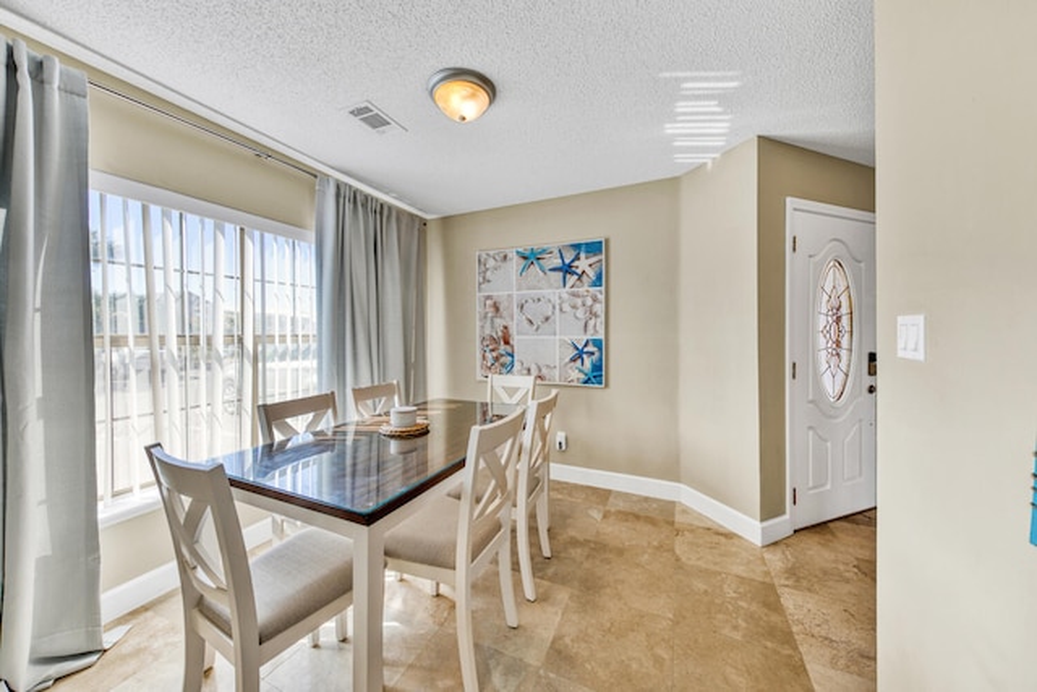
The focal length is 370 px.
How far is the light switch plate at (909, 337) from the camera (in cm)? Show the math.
Edges: (911, 314), (911, 360)
Real size ≈ 11.5 cm
Size in the image = 360 - 314 = 46 px
Depth = focal length × real size / size in the image = 370 × 11.5 / 46 = 92.5 cm
